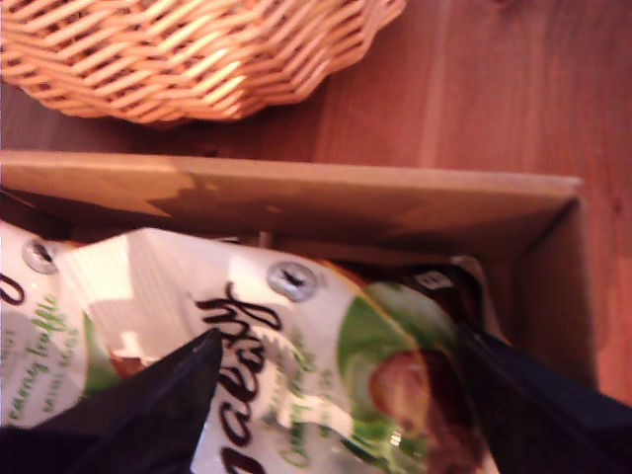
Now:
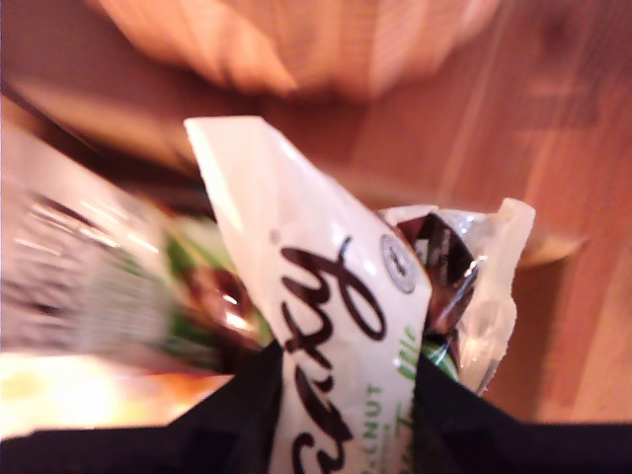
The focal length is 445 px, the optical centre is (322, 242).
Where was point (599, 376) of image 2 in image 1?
out of view
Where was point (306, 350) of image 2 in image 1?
moved
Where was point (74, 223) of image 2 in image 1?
out of view
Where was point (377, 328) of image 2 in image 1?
moved
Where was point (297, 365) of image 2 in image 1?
moved
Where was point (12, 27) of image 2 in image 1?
out of view
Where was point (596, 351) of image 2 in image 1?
out of view
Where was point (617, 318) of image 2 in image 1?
out of view
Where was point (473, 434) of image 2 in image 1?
on the gripper
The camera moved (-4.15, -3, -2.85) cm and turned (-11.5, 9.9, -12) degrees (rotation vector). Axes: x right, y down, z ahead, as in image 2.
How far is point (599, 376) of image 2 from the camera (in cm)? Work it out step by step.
Match in image 1: out of view, so can't triangulate
Depth ≈ 21.0 cm
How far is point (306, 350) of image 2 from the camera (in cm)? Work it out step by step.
Match in image 1: it moved, so can't triangulate
Depth ≈ 8.4 cm
